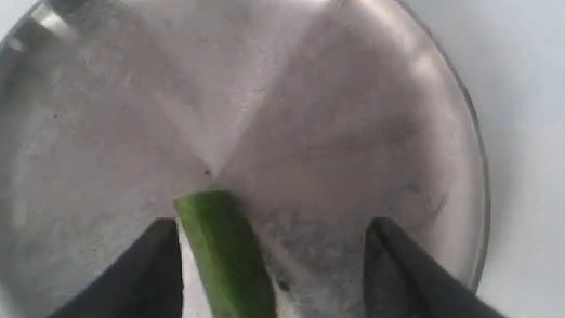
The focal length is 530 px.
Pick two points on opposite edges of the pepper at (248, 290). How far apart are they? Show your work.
Actual size ≈ 3.2 cm
Endpoints: (209, 304), (272, 283)
Size in the image = √((272 - 209)² + (304 - 283)²) = 66 px
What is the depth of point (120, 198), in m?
0.272
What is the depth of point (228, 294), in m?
0.230
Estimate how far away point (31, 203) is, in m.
0.276
